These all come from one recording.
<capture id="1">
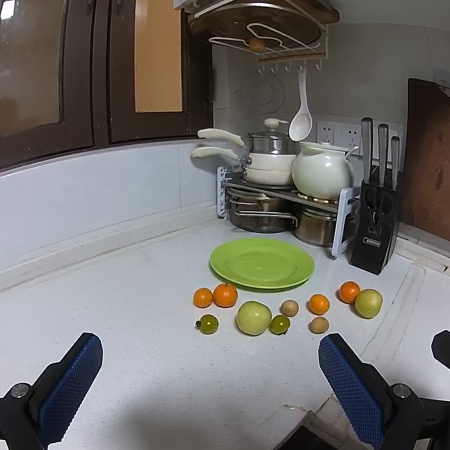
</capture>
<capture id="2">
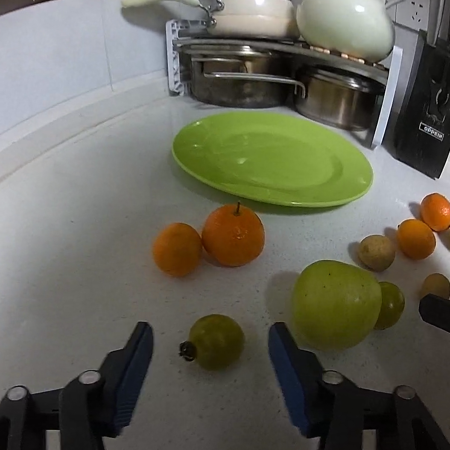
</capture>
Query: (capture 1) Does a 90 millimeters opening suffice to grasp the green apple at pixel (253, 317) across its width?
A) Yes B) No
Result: A
